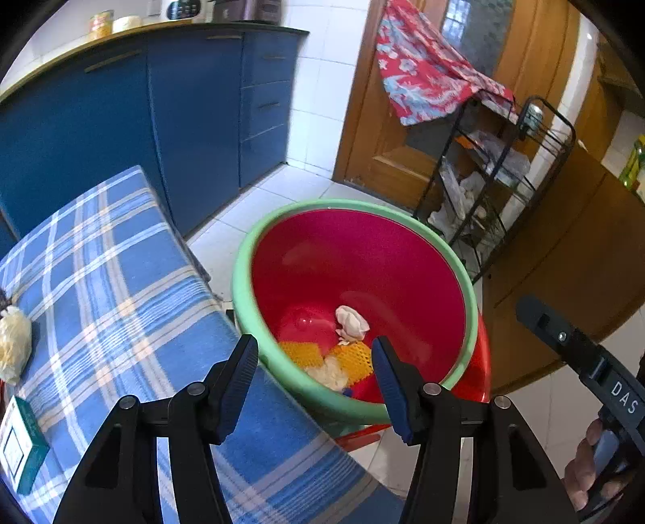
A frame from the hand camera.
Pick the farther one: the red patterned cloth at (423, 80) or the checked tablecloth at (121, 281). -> The red patterned cloth.
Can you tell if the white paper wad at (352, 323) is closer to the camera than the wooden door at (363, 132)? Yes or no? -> Yes.
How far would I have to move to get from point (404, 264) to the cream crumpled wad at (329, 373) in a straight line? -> 0.208 m.
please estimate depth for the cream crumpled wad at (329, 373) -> 0.381 m.
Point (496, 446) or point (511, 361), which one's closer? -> Point (496, 446).
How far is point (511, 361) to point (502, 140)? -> 0.867 m.
